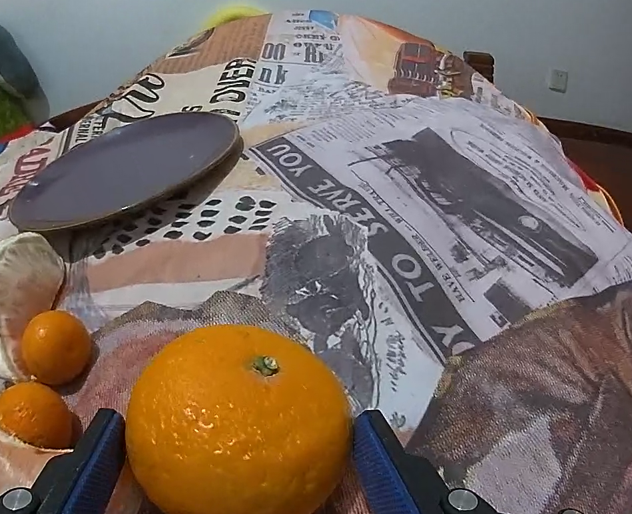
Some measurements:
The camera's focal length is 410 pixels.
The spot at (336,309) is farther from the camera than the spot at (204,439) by 95 mm.
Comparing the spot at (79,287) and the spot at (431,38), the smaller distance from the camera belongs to the spot at (79,287).
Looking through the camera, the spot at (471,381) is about 162 mm away.
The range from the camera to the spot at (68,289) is 212 mm.
